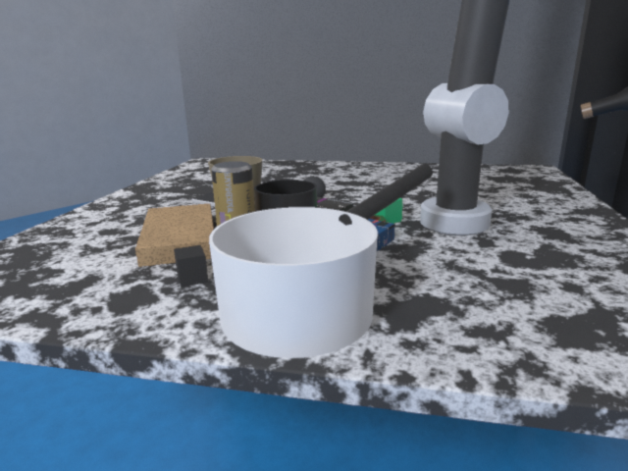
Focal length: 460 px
Query: Could you estimate how far the box at (174,233) is from the camera in mm? Just the number.
Result: 669
Query: Where along the depth axis is the spot at (442,203), counting from the camera in mm? Just the number.
Result: 732
Query: Work out how far the pot at (304,291) is from the camera's viewpoint. Answer in mm. Just the number.
Result: 397
Query: Give me the range from the camera to the spot at (257,321). Answer in mm. Just the number.
Result: 415
